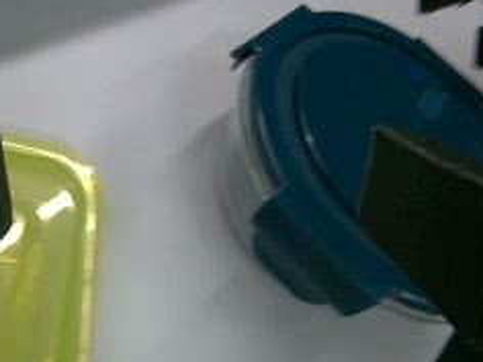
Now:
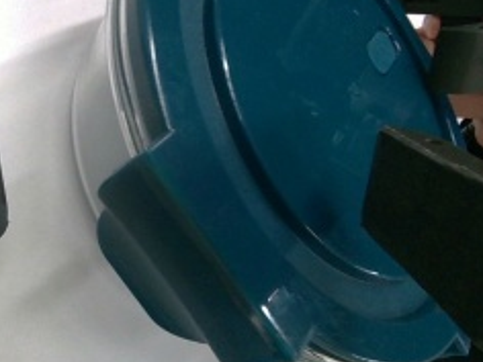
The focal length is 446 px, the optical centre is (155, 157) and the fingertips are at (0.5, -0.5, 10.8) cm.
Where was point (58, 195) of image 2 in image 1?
[217, 233]
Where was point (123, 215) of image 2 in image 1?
[268, 232]
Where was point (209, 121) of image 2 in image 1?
[306, 177]
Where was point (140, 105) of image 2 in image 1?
[264, 169]
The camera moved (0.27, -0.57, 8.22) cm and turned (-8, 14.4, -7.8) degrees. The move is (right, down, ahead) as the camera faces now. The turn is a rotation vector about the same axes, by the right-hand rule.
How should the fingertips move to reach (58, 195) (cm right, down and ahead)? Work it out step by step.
Match in image 1: (217, 233)
Lens distortion: small
Without the rotation = (217, 233) rotated by (8, -14.4, 7.8) degrees = (98, 170)
Parallax in x = 98 - 58 = 40 px
Pixels from centre = 98 - 155 = -57 px
Depth = (focal length · move right - pixels from centre · move ahead) / parallax = (446 · 0.27 - (-57) · 8.22) / 40 = (120.42 - (-468.54)) / 40 = 588.96 / 40 = 14.7 cm
Right of the camera = (x - centre x) · depth / focal length = (58 - 155) · 14.7 / 446 = -3.2 cm
Down from the camera = (y - centre y) · depth / focal length = (195 - 157) · 14.7 / 446 = 1.3 cm
Offset = (right, down, depth) - fingertips = (-3.2, 1.3, 14.7) - (0.5, -0.5, 10.8) = (-3.7, 1.8, 3.9) cm
Between the fingers? no
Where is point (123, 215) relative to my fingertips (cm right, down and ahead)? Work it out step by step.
Match in image 1: (268, 232)
Lens distortion: small
Without the rotation = (268, 232) rotated by (8, -14.4, 7.8) degrees = (146, 174)
Parallax in y = 174 - 215 = -41 px
Pixels from centre = 174 - 157 = 17 px
Depth = (focal length · move down - pixels from centre · move ahead) / parallax = (446 · (-0.57) - 17 · 8.22) / (-41) = (-254.22 - 139.74) / (-41) = -393.96 / (-41) = 9.6 cm
Right of the camera = (x - centre x) · depth / focal length = (123 - 155) · 9.6 / 446 = -0.7 cm
Down from the camera = (y - centre y) · depth / focal length = (215 - 157) · 9.6 / 446 = 1.2 cm
Offset = (right, down, depth) - fingertips = (-0.7, 1.2, 9.6) - (0.5, -0.5, 10.8) = (-1.2, 1.7, -1.2) cm
Between the fingers? maybe
